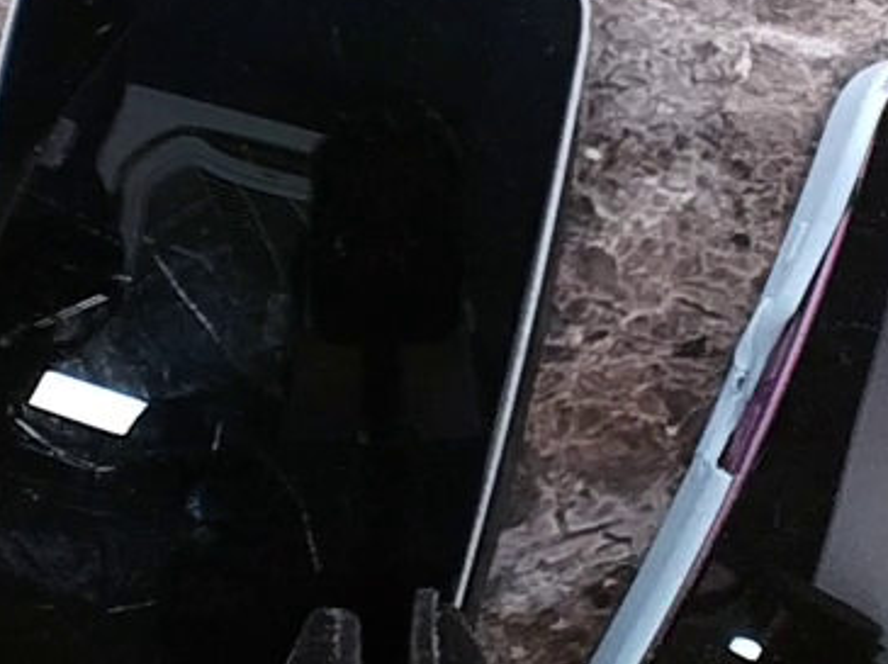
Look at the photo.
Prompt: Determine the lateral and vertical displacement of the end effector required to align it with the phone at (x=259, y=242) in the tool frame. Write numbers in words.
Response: fifteen millimetres left; forty-four millimetres up

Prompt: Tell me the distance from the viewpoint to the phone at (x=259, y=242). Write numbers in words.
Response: ninety-six millimetres

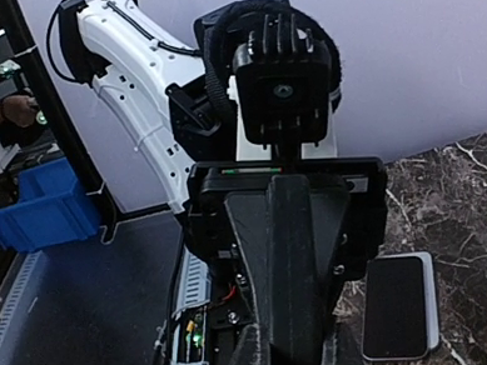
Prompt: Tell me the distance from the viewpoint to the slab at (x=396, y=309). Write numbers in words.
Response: four hundred fifty-two millimetres

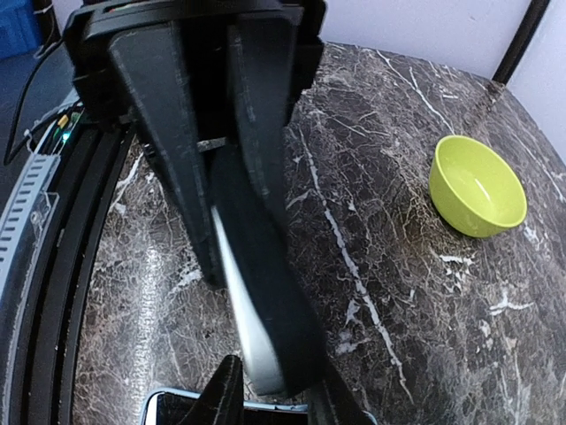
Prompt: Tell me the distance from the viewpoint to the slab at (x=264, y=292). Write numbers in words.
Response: sixty-three millimetres

